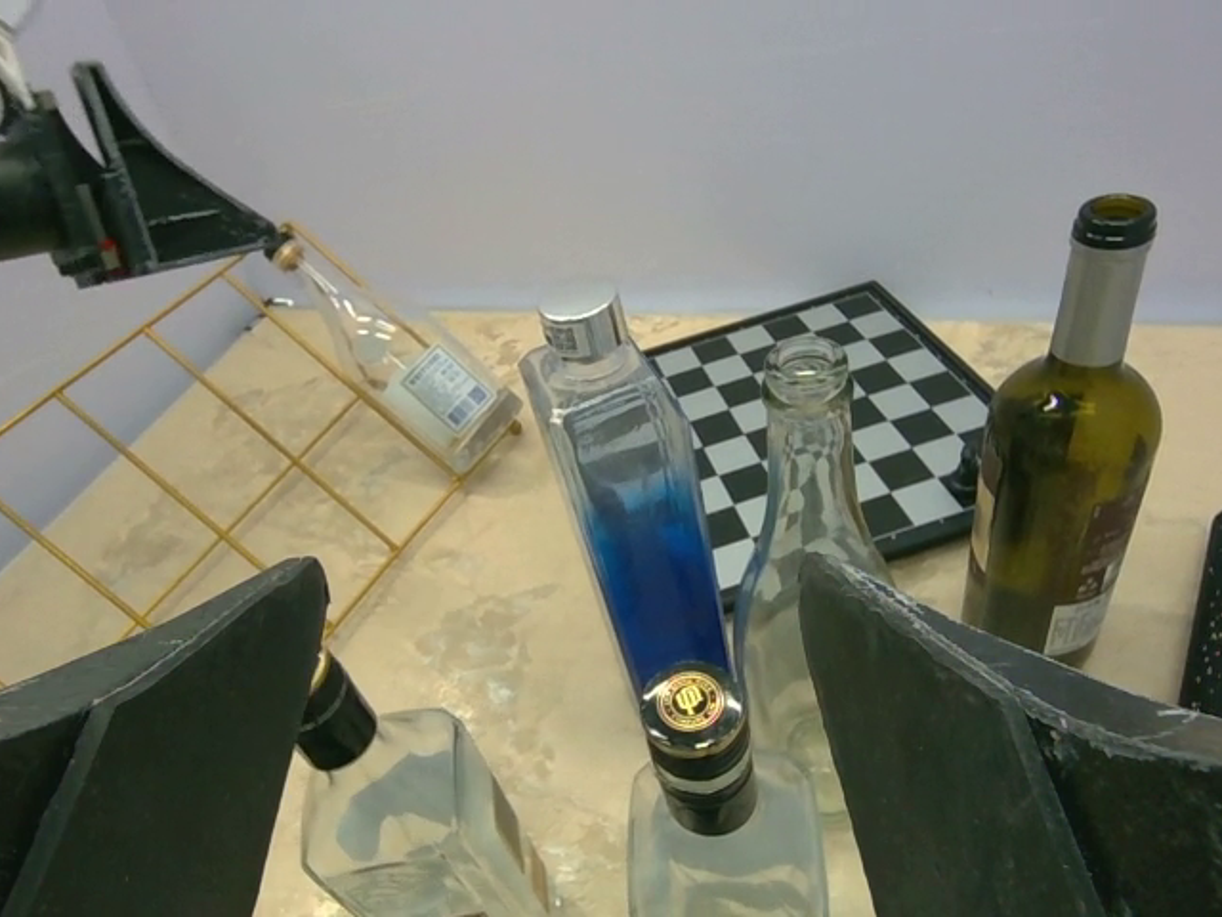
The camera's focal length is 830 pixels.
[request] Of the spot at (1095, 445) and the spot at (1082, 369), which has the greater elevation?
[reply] the spot at (1082, 369)
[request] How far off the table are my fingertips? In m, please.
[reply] 0.367 metres
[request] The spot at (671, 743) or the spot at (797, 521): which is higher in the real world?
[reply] the spot at (671, 743)
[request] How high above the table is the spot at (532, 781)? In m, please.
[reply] 0.000 metres
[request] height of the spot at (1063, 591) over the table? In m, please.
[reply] 0.096 metres
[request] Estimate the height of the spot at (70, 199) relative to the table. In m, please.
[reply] 0.372 metres
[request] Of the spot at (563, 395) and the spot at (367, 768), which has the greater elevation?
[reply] the spot at (563, 395)
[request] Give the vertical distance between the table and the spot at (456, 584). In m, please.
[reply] 0.000 metres
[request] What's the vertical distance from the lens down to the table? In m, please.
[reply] 0.483 metres
